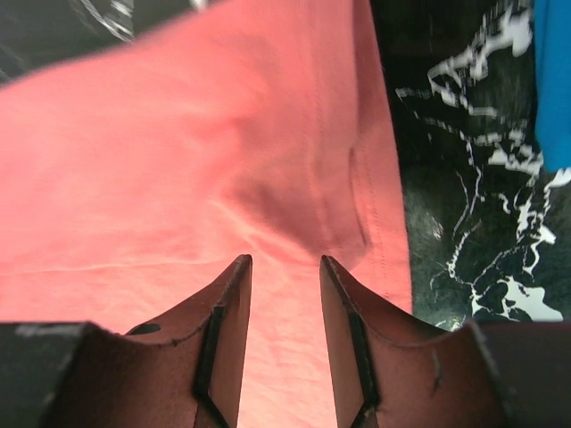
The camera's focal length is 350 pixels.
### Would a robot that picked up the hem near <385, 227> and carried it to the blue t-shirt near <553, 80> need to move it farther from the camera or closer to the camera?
closer

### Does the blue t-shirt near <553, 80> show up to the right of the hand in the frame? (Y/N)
Y

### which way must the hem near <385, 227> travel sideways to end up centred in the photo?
left

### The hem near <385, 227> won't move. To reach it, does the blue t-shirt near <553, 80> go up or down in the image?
down

